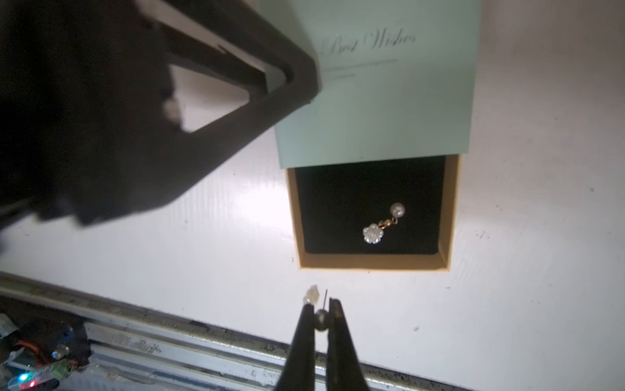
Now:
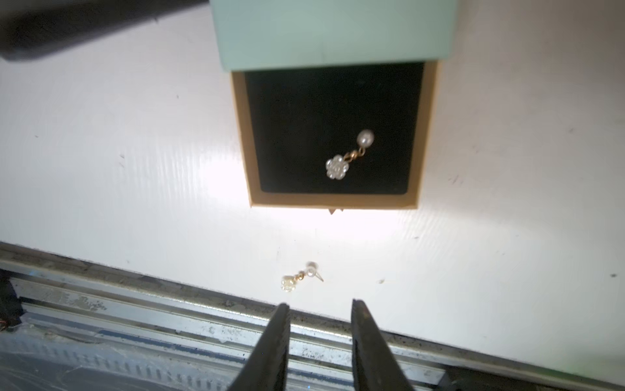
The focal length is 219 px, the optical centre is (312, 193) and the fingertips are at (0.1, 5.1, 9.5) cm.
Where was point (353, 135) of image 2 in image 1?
[387, 206]
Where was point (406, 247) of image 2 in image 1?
[438, 296]
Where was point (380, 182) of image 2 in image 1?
[412, 243]
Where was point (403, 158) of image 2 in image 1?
[432, 224]
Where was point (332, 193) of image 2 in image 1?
[370, 253]
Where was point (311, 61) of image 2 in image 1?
[351, 159]
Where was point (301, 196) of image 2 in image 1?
[342, 256]
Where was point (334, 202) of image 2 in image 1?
[371, 264]
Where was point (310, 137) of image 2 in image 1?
[349, 209]
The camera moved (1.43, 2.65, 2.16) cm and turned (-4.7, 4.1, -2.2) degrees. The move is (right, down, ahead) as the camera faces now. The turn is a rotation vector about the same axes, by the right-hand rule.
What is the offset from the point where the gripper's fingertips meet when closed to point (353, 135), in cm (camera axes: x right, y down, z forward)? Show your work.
In image 1: (387, 206)
Lens distortion: small, but non-square pixels can throw off triangulation
Depth by eye ≈ 11.9 cm
Right of the camera ≈ 2.2 cm
Down from the camera ≈ -3.0 cm
From the fingertips = (right, down, depth) - fingertips = (2.2, -3.0, 11.9) - (0.1, 5.1, 9.5) = (2.1, -8.1, 2.4) cm
Is that point where the fingertips would close? no
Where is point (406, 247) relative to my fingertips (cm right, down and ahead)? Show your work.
In image 1: (438, 296)
Lens distortion: small, but non-square pixels can throw off triangulation
Depth by eye ≈ 15.7 cm
Right of the camera ≈ 6.7 cm
Down from the camera ≈ 3.6 cm
From the fingertips = (right, down, depth) - fingertips = (6.7, 3.6, 15.7) - (0.1, 5.1, 9.5) = (6.6, -1.5, 6.2) cm
Is that point where the fingertips would close? no
